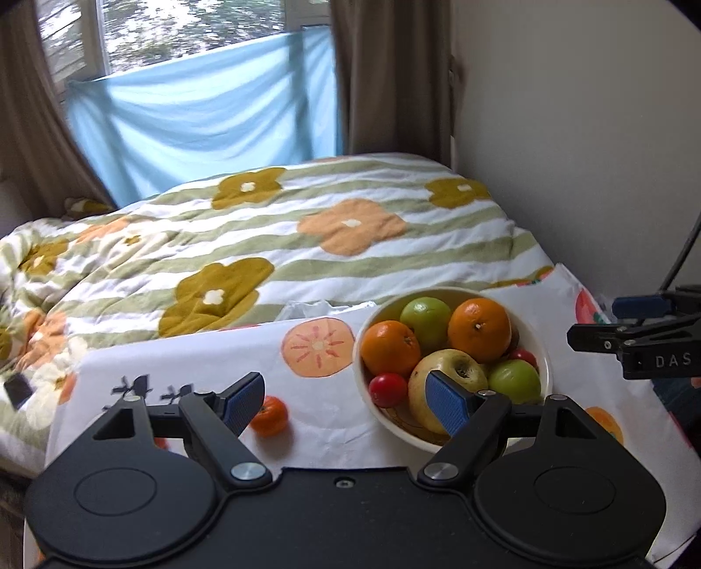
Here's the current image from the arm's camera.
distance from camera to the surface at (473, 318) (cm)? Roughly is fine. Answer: ~28 cm.
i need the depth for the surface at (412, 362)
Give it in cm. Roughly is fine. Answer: ~29 cm.
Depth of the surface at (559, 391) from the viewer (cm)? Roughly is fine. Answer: ~29 cm.
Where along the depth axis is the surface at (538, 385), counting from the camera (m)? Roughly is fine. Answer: ~0.26 m.
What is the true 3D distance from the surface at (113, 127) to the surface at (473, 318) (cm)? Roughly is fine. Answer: ~170 cm.
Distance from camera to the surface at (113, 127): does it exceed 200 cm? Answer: No.
